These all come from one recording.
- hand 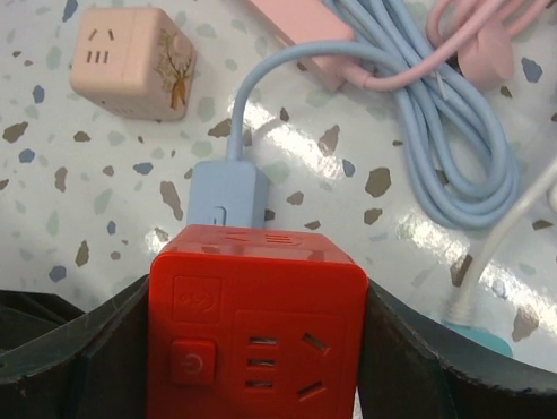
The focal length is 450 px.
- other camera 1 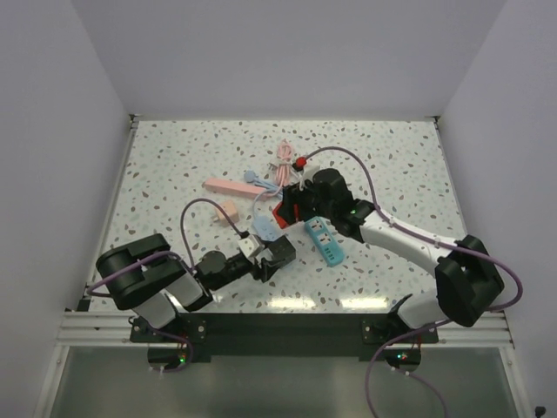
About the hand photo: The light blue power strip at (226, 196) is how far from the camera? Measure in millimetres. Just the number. 269
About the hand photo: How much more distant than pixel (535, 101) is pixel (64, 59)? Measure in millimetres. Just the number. 92
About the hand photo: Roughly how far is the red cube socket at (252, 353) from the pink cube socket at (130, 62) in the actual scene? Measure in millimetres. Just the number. 211
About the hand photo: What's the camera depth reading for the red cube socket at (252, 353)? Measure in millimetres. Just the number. 117
